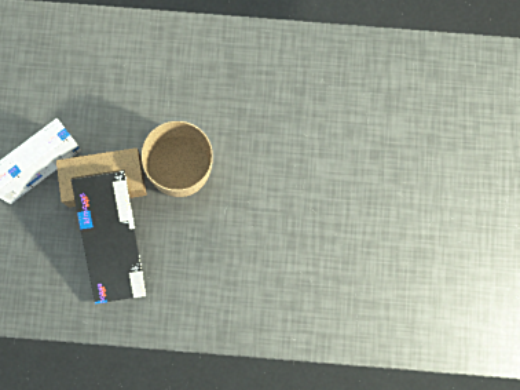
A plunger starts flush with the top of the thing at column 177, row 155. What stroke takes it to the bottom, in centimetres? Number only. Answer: 7
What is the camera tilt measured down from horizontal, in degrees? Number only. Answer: 80
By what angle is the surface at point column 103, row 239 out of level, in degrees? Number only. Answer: 22
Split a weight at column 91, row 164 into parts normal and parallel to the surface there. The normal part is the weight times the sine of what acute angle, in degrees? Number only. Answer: 90
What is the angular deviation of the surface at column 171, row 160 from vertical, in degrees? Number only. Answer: 90
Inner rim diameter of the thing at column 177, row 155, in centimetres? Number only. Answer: 10
